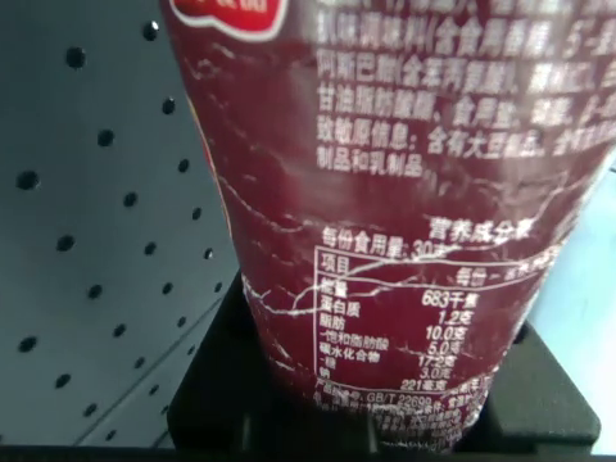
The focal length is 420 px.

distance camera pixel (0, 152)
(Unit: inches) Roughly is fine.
4
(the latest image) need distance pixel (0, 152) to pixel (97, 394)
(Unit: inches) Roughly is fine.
4
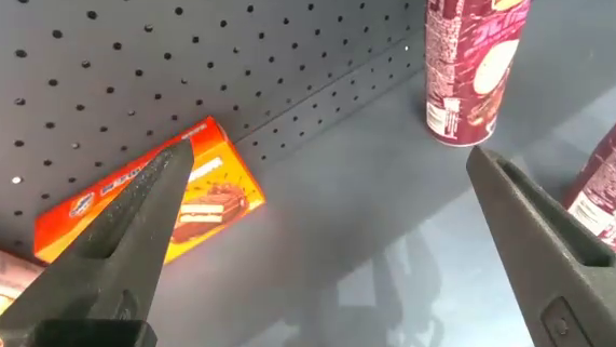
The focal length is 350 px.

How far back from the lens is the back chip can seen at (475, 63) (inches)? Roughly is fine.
11
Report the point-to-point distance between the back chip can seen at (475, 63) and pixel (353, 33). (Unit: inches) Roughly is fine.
5
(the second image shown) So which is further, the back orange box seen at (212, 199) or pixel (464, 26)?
back orange box seen at (212, 199)
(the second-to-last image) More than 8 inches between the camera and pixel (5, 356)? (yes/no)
No.
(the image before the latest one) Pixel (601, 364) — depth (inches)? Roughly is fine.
10
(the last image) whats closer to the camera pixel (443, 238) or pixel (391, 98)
pixel (443, 238)
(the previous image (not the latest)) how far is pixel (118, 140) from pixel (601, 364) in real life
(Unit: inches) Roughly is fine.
12
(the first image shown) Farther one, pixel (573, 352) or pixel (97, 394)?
pixel (573, 352)
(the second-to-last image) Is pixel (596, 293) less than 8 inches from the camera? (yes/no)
No.
